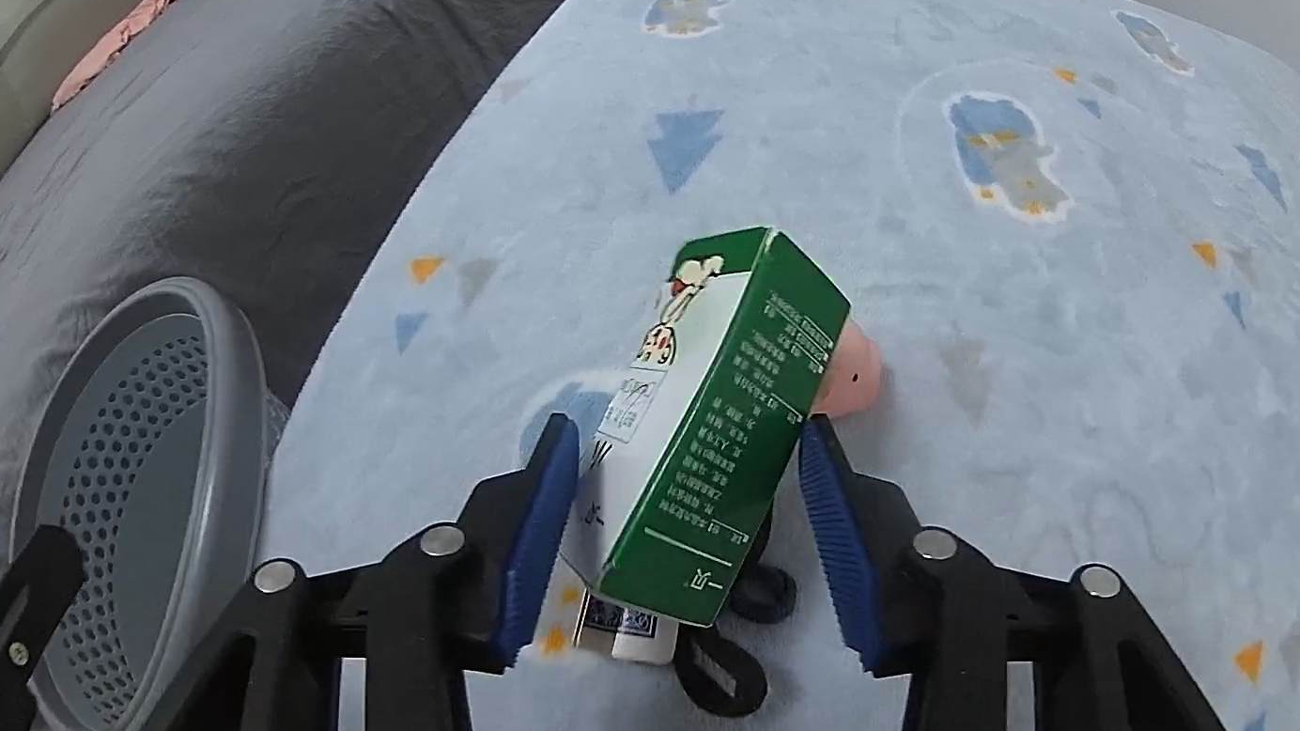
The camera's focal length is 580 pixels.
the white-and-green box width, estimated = 4 centimeters
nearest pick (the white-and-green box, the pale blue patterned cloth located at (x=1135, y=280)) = the white-and-green box
